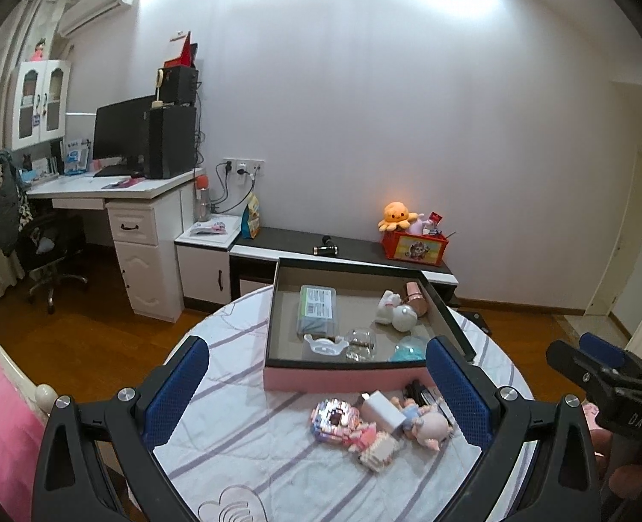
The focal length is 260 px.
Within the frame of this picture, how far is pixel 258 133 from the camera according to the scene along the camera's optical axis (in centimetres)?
128.9

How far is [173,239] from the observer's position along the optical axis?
1.158 m

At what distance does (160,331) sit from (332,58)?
1.704 meters

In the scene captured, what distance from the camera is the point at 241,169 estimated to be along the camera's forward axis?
53.60 inches

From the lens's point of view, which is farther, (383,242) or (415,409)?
(383,242)

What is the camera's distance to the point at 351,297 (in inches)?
19.00

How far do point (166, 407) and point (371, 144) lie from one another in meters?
1.451

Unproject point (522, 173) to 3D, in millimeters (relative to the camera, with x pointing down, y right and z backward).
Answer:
(-585, 1352, -1306)

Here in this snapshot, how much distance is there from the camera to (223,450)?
8.01 inches

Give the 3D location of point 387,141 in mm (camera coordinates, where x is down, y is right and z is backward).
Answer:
(-648, 362, -1298)

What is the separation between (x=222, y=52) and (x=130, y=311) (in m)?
1.576

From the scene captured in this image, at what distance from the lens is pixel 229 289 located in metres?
1.300

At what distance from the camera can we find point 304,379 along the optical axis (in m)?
0.280

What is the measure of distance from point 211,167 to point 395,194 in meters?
1.071

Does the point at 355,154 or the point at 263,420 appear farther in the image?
the point at 355,154

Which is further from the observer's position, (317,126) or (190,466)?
(317,126)

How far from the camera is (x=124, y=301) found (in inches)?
50.37
